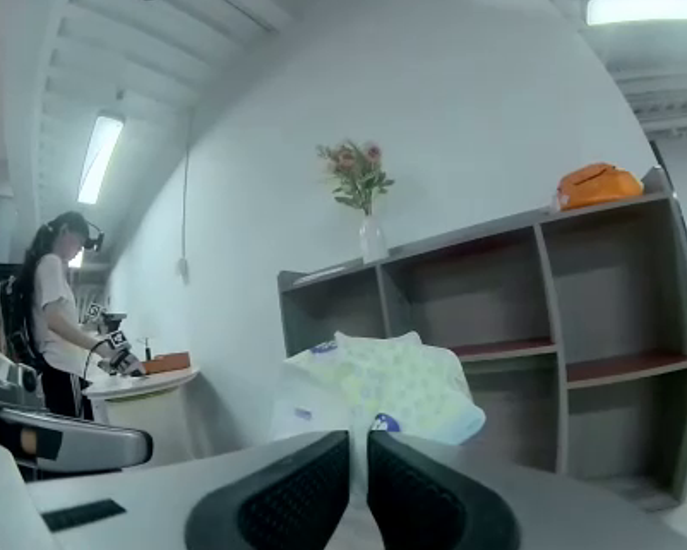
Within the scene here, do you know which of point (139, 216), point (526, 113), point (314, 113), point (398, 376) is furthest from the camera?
point (139, 216)

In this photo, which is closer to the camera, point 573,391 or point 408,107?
point 573,391

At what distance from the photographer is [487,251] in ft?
1.714

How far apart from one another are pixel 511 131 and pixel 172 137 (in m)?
2.779

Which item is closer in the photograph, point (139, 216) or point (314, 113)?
point (314, 113)

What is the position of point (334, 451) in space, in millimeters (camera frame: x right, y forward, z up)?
(-4, 84, -66)

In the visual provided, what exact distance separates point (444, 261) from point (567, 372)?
1.155 feet

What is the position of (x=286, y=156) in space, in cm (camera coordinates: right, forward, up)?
(-23.2, 102.1, 48.2)

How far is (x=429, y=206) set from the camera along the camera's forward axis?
0.636 metres

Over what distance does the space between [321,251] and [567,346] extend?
0.724 metres

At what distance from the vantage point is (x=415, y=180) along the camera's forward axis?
0.666 metres

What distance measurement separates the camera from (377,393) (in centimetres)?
10.3

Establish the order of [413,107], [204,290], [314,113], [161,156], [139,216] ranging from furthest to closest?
[139,216] > [161,156] > [204,290] > [314,113] > [413,107]

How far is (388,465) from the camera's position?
7.6 cm

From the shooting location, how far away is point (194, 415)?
140.2 cm

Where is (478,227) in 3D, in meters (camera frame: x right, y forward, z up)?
(0.308, 0.550, 0.116)

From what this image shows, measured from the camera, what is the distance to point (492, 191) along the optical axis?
543mm

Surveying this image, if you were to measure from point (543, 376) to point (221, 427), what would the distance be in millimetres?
1454

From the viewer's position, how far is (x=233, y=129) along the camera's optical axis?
53.92 inches

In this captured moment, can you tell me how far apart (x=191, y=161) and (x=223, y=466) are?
7.173 feet

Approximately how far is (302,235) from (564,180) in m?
0.767

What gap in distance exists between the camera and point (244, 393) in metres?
1.072

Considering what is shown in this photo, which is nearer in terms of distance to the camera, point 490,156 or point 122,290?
point 490,156
